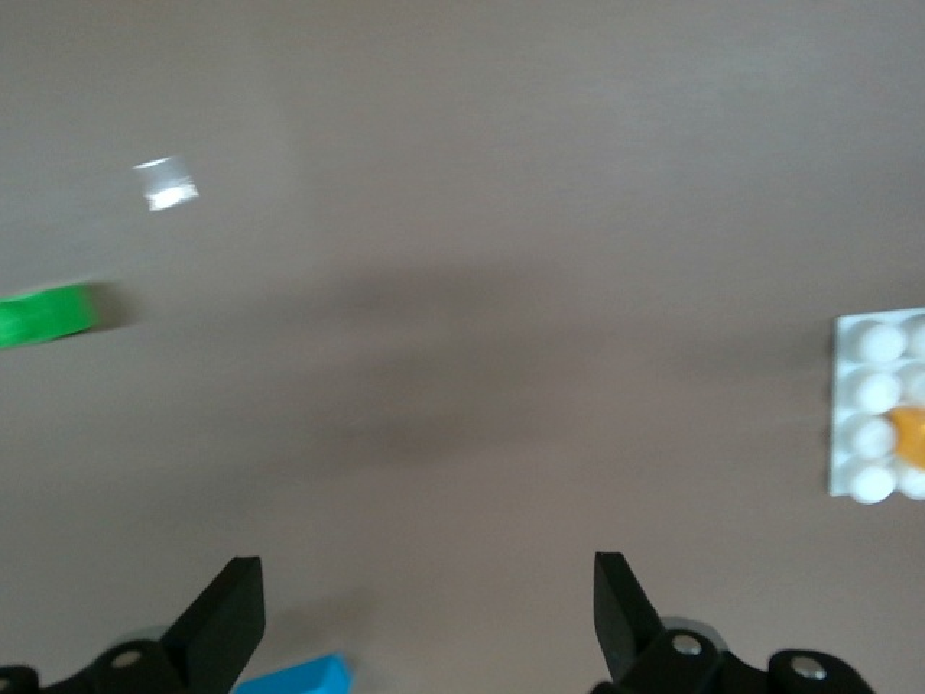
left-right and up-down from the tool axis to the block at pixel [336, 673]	left by 9.6 centimeters; down by 22.0 centimeters
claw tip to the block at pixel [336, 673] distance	35.7 centimeters
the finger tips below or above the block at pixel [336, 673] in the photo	above
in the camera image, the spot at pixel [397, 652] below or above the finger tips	below
